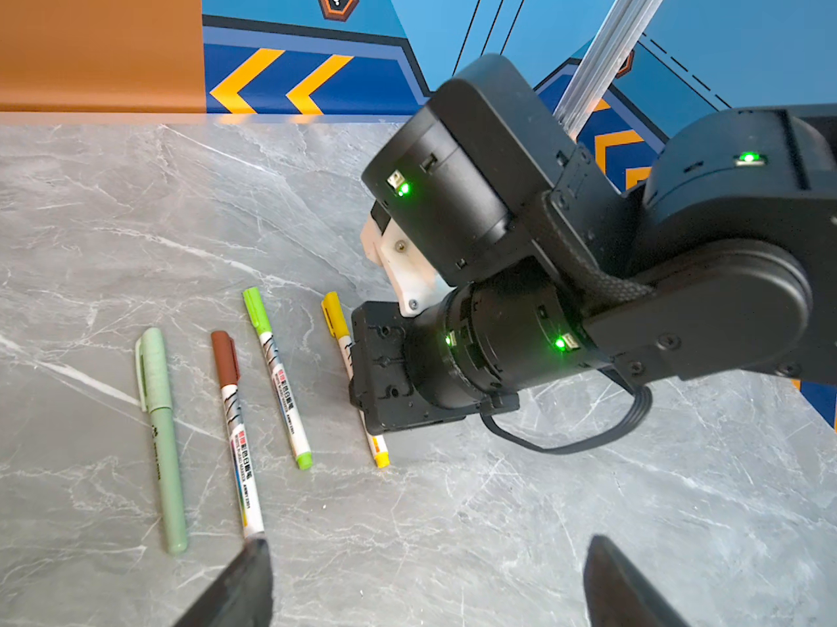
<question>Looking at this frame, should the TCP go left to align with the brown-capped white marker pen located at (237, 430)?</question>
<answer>Yep.</answer>
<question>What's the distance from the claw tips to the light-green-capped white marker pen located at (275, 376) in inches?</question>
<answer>9.6</answer>
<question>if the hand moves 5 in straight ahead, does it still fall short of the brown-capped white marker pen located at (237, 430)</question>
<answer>Yep.</answer>
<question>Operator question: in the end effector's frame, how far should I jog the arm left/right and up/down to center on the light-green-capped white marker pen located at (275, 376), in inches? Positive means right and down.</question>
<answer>(-4.4, 3.6)</answer>
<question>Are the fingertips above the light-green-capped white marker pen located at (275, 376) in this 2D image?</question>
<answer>Nope.</answer>
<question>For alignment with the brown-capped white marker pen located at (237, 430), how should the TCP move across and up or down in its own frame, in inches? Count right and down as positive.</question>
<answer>(-4.9, 4.1)</answer>
